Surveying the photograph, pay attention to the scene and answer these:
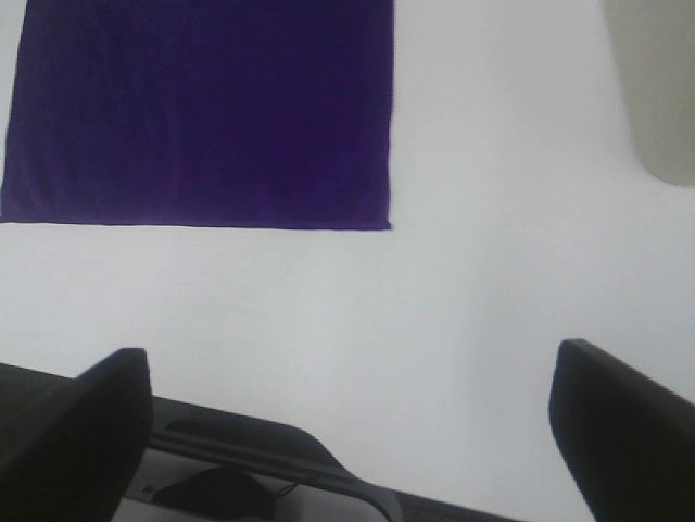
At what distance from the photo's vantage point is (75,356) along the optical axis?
0.420m

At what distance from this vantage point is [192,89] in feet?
1.450

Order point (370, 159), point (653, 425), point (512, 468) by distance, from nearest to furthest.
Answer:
point (653, 425) < point (512, 468) < point (370, 159)

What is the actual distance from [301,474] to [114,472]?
29.3 cm

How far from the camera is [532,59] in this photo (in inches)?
15.63

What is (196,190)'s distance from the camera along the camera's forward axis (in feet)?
1.403

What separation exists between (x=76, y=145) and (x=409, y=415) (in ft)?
1.122

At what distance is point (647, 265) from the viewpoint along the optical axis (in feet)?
1.173

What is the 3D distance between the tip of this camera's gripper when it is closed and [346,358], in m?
0.266

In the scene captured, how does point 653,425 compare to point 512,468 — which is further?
point 512,468

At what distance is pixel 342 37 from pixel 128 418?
0.375m

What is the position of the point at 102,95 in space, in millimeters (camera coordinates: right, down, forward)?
(-203, -122, 454)

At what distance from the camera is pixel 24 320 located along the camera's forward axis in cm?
43.4

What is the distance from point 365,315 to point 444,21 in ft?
0.754

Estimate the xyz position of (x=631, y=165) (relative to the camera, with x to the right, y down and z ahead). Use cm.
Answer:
(19.2, -5.2, 37.1)

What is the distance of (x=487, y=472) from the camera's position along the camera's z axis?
1.157ft

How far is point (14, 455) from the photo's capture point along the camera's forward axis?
0.252 feet

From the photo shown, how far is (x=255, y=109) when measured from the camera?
0.431 metres

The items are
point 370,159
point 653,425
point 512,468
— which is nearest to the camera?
point 653,425

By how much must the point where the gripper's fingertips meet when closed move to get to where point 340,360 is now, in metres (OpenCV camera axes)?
(-0.005, 0.052, 0.262)

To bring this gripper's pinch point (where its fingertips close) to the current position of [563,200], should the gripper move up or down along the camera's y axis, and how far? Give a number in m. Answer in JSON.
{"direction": "up", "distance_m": 0.060}

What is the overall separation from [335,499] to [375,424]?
2.18 inches

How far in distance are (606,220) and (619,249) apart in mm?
21

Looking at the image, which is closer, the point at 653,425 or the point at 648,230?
the point at 653,425

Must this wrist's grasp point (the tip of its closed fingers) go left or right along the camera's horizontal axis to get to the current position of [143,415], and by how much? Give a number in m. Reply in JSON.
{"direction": "left", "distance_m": 0.044}

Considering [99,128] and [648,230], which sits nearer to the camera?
[648,230]

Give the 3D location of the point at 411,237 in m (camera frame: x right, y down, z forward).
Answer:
(0.045, -0.003, 0.389)
